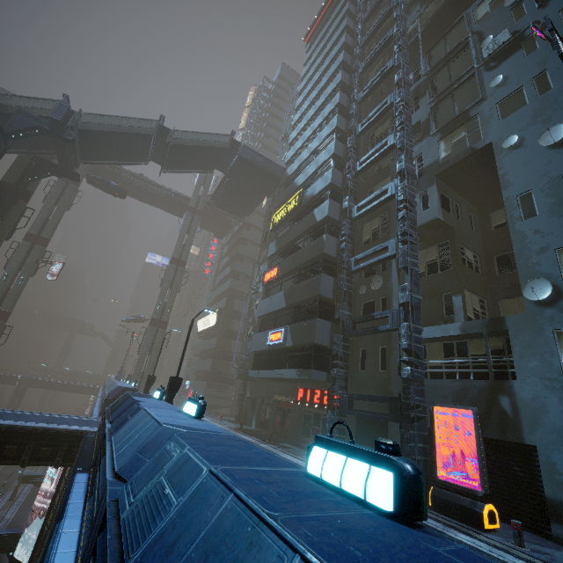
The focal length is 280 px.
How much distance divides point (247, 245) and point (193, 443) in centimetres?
4361

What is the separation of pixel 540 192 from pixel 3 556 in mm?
43759

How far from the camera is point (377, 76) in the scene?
887 inches

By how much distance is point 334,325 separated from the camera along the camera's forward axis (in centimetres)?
1680

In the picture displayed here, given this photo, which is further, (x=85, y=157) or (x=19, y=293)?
(x=19, y=293)

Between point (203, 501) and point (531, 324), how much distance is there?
12705 millimetres

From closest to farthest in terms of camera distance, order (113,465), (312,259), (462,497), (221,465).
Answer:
1. (221,465)
2. (113,465)
3. (462,497)
4. (312,259)

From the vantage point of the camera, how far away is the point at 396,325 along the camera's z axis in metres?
13.2

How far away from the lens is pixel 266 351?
858 inches

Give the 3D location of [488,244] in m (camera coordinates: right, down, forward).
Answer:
(12.57, -2.21, 17.08)

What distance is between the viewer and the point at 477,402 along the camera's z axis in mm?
11078

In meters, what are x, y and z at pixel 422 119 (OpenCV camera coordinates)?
(9.52, -10.95, 18.98)

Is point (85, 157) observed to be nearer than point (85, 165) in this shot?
Yes

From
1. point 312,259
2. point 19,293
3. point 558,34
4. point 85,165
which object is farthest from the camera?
point 85,165

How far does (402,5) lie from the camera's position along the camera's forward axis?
22766 millimetres

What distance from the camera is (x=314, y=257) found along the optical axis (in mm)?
19484

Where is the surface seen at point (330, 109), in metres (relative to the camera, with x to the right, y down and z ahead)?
(4.41, -15.53, 25.42)

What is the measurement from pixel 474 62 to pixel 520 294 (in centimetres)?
1348

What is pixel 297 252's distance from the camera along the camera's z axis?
71.3 feet

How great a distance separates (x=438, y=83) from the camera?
19.0m

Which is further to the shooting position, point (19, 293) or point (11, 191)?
point (19, 293)

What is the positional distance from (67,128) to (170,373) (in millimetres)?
63331

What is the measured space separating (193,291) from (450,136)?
6162 centimetres
